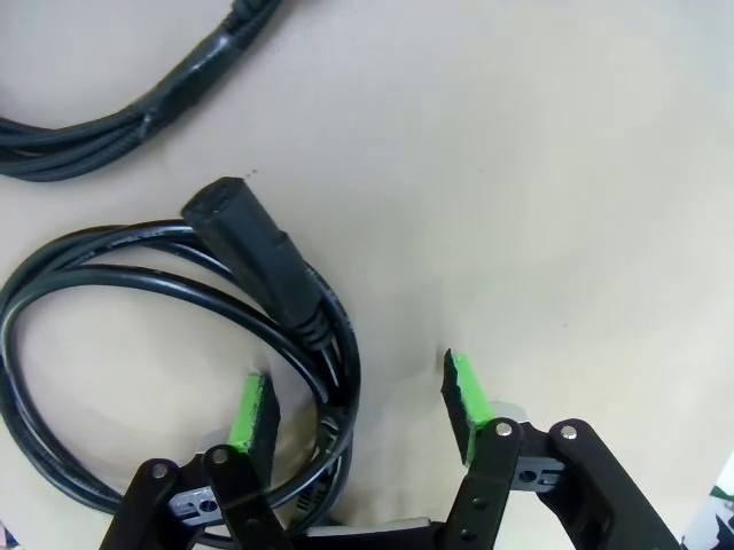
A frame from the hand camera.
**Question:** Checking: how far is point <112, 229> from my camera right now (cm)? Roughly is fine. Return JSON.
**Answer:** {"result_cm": 12}

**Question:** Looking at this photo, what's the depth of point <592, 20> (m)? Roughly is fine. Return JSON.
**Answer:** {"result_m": 0.12}

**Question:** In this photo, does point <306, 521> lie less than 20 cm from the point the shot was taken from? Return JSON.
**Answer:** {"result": true}

